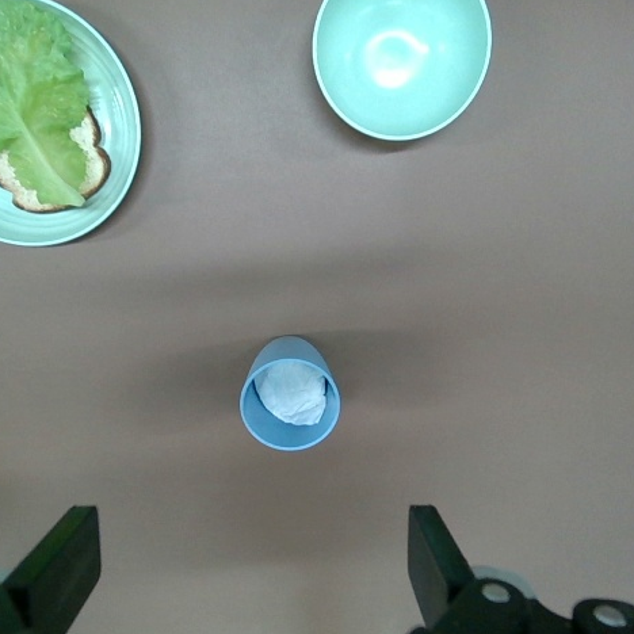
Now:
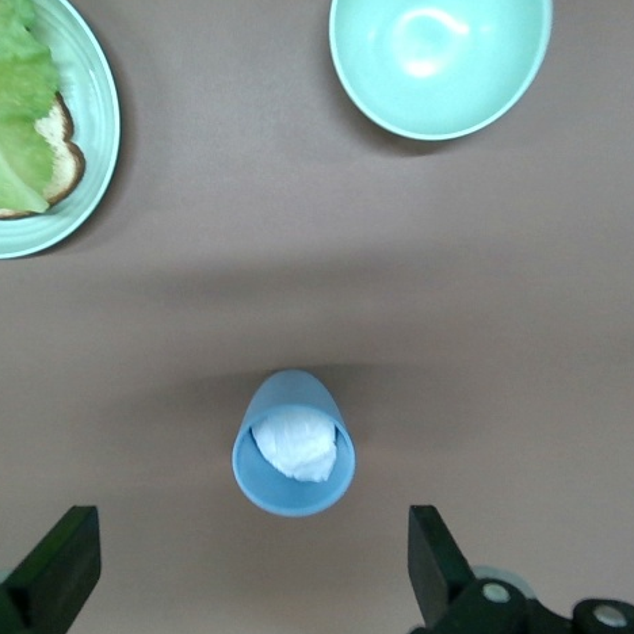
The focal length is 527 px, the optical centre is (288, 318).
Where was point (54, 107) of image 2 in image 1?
[86, 118]
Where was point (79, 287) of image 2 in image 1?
[106, 269]
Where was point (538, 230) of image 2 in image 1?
[494, 214]
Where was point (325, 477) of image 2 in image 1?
[317, 421]
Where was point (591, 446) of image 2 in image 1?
[545, 398]
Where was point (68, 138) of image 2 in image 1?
[97, 144]
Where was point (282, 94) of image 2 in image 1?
[275, 103]
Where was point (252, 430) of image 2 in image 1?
[255, 382]
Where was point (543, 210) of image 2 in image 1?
[498, 196]
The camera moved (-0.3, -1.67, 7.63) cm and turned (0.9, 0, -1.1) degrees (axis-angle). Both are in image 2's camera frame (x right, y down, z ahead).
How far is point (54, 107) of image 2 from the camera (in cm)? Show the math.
Match in image 1: (86, 118)
Lens distortion: small
Without the rotation = (86, 118) rotated by (-0.9, 0, 1.1) degrees = (91, 124)
Parallax in x = 91 - 54 = 37 px
Pixels from centre = 91 - 288 = -197 px
Depth = (focal length · move right - pixels from centre · move ahead) / parallax = (527 · (-0.3) - (-197) · 7.63) / 37 = (-158.1 - (-1503.11)) / 37 = 1345.01 / 37 = 36.4 cm
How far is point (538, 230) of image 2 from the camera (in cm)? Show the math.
Match in image 1: (494, 214)
Lens distortion: small
Without the rotation = (494, 214) rotated by (-0.9, 0, 1.1) degrees = (495, 227)
Parallax in x = 495 - 538 = -43 px
Pixels from centre = 495 - 288 = 207 px
Depth = (focal length · move right - pixels from centre · move ahead) / parallax = (527 · (-0.3) - 207 · 7.63) / (-43) = (-158.1 - 1579.41) / (-43) = -1737.51 / (-43) = 40.4 cm
